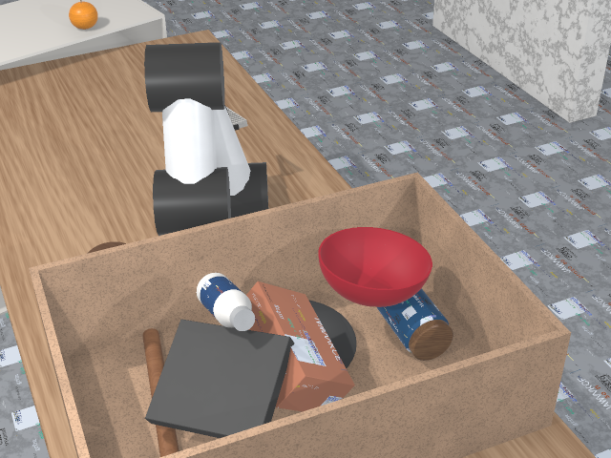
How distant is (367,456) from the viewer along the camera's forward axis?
109.7 cm

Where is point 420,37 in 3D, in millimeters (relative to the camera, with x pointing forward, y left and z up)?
(3661, -465, 774)

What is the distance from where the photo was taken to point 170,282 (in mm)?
1335

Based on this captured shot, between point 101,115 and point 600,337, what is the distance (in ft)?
4.28

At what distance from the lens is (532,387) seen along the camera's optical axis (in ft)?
3.78

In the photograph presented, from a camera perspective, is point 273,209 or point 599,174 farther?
point 599,174

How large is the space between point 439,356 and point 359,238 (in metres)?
0.21

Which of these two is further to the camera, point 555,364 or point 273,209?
point 273,209

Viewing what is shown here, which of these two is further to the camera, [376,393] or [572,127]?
[572,127]

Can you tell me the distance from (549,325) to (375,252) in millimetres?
322

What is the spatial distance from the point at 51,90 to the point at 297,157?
0.63 m

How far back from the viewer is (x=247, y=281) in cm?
139.2

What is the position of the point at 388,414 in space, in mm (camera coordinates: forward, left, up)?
(1067, -97, -219)

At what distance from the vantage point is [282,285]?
1425mm

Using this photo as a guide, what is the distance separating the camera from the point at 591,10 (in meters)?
2.85

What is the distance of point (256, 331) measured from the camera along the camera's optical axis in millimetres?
1176

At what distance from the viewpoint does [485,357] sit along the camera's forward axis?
108.7 cm
